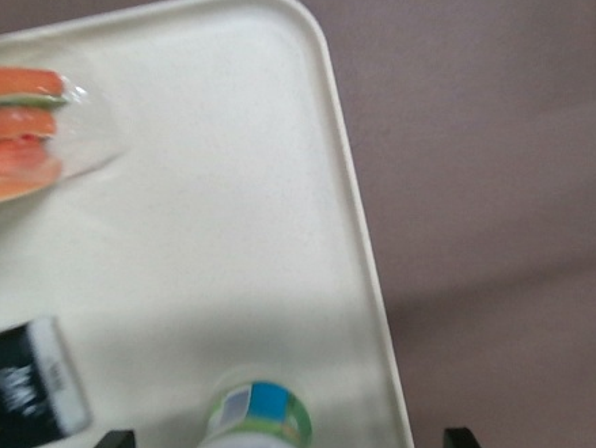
How far into the scene is the surface at [105, 405], counting from the camera? No need to be exact. Tell me briefly. It's about 25 cm away.
Please compute the straight-line distance between the surface at [34, 145] and the surface at [481, 44]. No need to be exact. Tell me briefly. Close to 21 cm.
Along the viewing direction, how far away is the surface at [300, 435]? No need to be exact. Tell me briefly. Around 22 cm.
Tell me the distance between the surface at [46, 372] and the surface at [300, 435]. No need to be exact. Tell me briefly. Somewhere around 12 cm.
distance from the surface at [105, 405] to the surface at [488, 394]? No need to be exact. Tell me briefly. approx 19 cm
